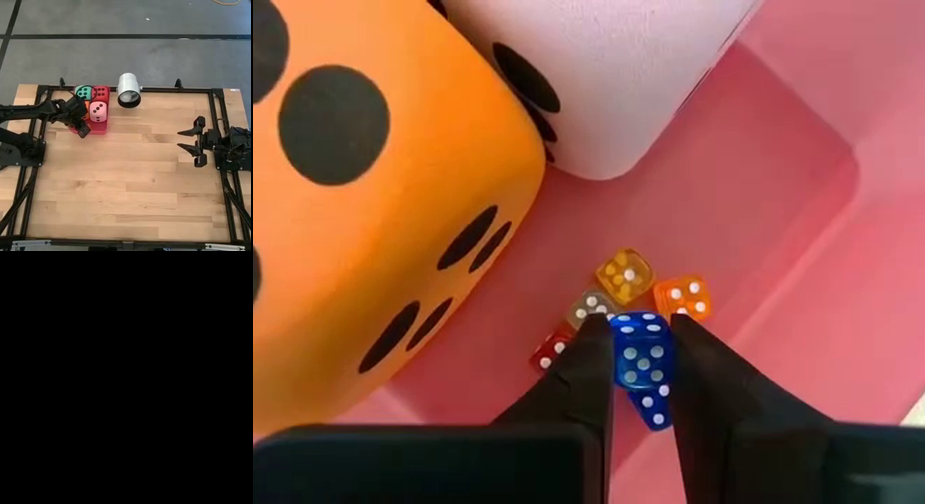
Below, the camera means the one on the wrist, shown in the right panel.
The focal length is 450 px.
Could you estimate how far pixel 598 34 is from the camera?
0.078 metres

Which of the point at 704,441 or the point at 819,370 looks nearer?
the point at 704,441

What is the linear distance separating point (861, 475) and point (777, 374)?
0.401 feet

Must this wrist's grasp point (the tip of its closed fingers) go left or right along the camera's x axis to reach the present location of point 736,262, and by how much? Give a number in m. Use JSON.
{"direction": "right", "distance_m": 0.041}

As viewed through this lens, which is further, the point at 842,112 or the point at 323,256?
the point at 842,112

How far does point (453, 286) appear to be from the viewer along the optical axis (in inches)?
4.45

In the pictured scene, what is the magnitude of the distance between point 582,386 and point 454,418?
0.090 m

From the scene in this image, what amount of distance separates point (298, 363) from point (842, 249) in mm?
160

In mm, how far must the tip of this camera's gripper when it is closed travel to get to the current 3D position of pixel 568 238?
51

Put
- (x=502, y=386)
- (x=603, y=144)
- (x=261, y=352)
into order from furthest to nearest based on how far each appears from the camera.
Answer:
(x=502, y=386), (x=603, y=144), (x=261, y=352)

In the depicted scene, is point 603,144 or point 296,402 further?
point 603,144

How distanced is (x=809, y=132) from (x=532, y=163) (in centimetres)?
11.1

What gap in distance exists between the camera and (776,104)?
16.0 centimetres

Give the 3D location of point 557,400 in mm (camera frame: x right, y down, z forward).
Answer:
(-5, 21, 65)

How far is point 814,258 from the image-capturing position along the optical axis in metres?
0.156

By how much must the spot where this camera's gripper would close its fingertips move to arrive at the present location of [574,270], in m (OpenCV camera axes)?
(-0.014, -0.014, 0.041)

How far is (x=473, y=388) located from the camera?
0.145 metres

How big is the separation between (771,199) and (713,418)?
0.109 m

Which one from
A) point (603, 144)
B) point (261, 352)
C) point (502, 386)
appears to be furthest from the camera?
point (502, 386)

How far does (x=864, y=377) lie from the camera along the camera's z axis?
145 millimetres

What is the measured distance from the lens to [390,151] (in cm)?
7.0

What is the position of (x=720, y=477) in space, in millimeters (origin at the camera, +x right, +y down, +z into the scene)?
(19, 33, 66)

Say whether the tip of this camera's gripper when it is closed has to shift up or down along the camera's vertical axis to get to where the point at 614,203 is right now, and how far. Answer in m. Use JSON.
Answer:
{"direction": "up", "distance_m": 0.036}

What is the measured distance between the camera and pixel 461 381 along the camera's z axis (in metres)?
0.145

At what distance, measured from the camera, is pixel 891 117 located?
0.527 feet

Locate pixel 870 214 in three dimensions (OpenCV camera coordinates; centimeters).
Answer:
(9.8, -1.3, 15.8)

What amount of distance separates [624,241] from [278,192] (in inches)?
4.06
